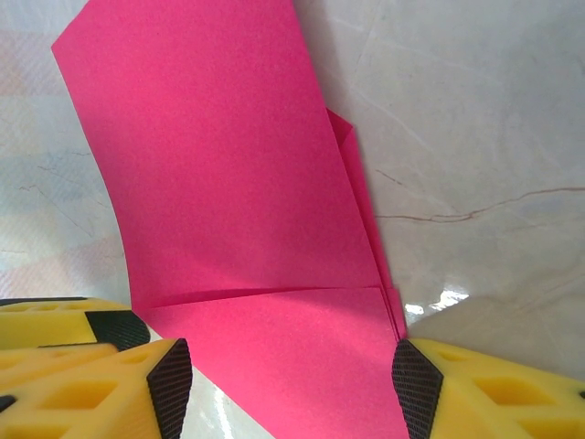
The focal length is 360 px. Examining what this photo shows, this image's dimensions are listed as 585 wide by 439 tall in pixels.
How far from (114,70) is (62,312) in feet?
0.31

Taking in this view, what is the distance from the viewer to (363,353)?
0.10 meters

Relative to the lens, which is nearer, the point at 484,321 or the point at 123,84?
the point at 484,321

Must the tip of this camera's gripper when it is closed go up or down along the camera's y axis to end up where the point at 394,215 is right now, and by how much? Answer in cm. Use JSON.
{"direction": "up", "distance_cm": 3.6}

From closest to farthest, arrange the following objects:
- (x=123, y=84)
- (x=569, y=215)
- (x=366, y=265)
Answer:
(x=569, y=215) < (x=366, y=265) < (x=123, y=84)

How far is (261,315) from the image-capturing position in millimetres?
115

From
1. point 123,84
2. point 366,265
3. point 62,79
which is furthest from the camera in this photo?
point 62,79

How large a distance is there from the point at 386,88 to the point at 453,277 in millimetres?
44

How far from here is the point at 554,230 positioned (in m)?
0.07

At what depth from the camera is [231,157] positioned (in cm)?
10.5

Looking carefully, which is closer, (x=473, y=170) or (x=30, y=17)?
(x=473, y=170)

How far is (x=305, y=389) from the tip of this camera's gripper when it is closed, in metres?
0.03

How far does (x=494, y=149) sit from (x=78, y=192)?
17.9cm

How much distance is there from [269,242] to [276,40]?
0.05 metres

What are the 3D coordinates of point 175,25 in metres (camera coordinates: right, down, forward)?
(-0.033, -0.057, 0.103)

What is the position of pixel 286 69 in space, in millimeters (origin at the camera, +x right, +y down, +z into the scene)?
(0, -36, 87)

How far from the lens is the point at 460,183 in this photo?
73 millimetres

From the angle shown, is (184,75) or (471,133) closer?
(471,133)

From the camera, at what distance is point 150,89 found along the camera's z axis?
0.386ft

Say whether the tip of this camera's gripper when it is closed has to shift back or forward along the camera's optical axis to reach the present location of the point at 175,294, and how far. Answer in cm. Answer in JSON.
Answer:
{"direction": "forward", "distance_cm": 5.2}

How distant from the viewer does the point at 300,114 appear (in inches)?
3.45

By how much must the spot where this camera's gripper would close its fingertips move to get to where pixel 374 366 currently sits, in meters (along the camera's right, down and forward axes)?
(0.022, 0.004, 0.003)

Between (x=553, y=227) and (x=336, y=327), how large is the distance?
0.06 m

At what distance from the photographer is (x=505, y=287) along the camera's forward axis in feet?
0.24

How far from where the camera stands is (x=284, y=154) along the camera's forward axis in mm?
93

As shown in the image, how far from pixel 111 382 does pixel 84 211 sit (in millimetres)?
132

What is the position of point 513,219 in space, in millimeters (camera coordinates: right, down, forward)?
(44, 0, 69)
